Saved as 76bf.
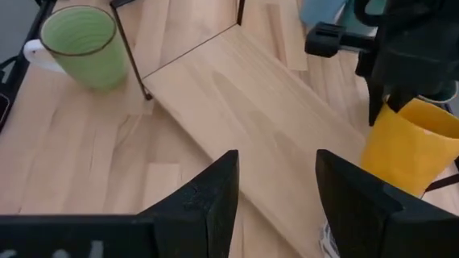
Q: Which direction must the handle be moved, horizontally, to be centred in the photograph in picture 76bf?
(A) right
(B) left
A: (A)
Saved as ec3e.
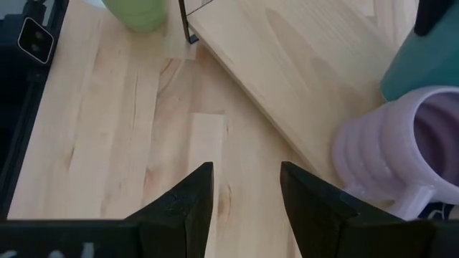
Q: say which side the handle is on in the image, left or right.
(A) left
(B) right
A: (B)
